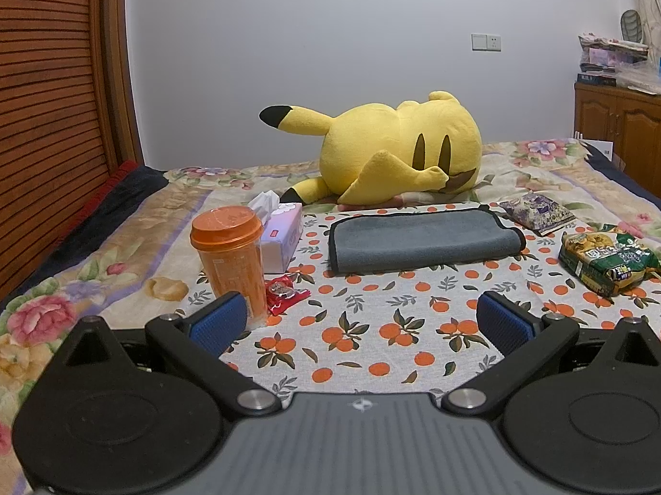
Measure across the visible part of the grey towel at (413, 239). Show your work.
Real span ~ 31.3 cm
Endpoints: (329, 247), (520, 230)
Apparent span = sqrt((520 - 329)**2 + (247 - 230)**2) = 192 px
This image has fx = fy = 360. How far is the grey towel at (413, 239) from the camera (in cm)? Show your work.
Distance from the camera = focal length * real span / apparent span = 360 * 31.3 / 192 = 58.7 cm
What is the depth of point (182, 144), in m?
1.862
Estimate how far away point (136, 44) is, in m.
1.605
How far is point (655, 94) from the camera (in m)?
1.179
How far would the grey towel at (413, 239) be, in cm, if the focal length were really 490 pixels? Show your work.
Distance from the camera = focal length * real span / apparent span = 490 * 31.3 / 192 = 79.9 cm
